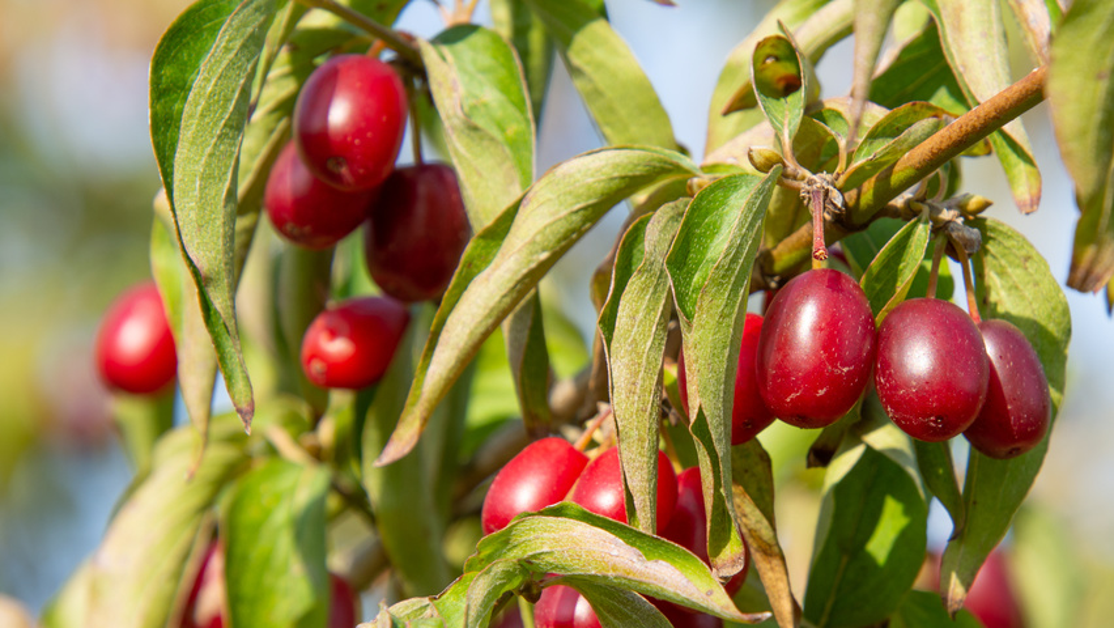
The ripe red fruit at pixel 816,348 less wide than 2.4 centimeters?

yes

